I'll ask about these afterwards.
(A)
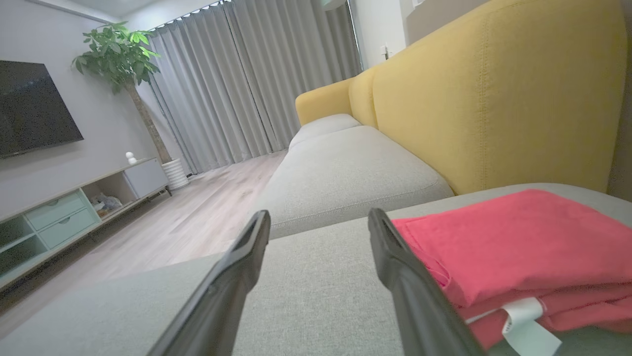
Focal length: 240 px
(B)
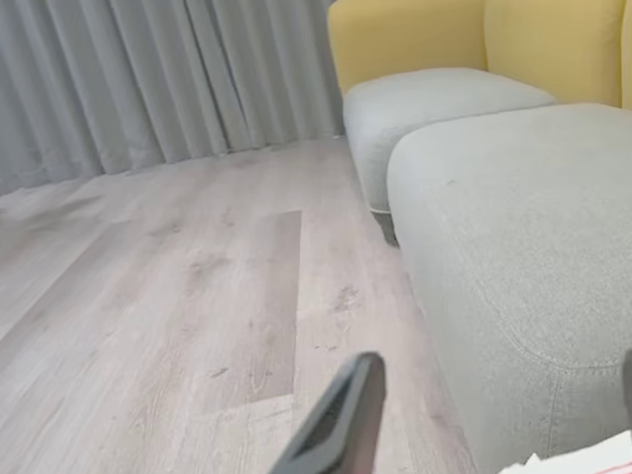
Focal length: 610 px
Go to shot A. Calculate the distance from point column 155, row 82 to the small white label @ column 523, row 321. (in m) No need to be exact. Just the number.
4.43
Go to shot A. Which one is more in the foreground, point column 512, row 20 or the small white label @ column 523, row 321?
small white label @ column 523, row 321
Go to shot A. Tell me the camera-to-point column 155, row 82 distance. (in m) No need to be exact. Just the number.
3.42
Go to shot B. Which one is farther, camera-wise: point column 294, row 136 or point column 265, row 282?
point column 294, row 136
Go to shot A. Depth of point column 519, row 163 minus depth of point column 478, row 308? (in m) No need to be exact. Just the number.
0.31
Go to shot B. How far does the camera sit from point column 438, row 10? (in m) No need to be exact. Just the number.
2.54
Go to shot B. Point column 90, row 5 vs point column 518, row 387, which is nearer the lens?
point column 518, row 387
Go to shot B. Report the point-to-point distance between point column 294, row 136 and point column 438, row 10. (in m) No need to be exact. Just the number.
1.25
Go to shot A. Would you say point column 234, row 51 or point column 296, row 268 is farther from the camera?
point column 234, row 51
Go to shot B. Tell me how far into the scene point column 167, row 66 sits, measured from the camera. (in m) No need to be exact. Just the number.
3.47
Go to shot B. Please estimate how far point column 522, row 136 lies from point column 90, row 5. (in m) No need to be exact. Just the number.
2.85
